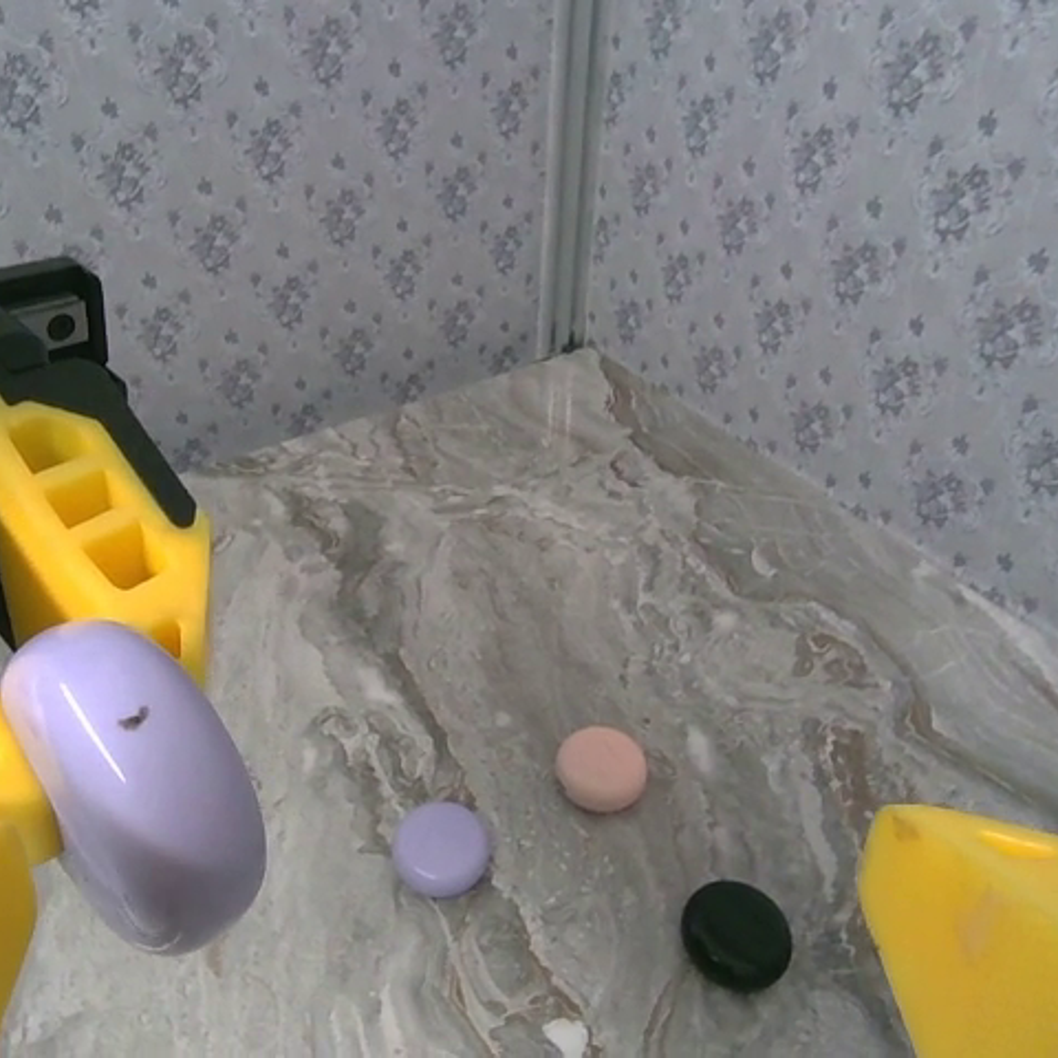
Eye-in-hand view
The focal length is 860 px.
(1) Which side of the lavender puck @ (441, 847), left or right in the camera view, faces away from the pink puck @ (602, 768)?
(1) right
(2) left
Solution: (2)
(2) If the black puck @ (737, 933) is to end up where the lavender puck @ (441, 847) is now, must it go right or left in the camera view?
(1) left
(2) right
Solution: (1)
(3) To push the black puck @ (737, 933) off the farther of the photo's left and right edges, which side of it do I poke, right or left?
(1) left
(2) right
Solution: (2)
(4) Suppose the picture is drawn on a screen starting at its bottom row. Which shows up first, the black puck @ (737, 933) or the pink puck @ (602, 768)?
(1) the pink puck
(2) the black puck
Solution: (2)
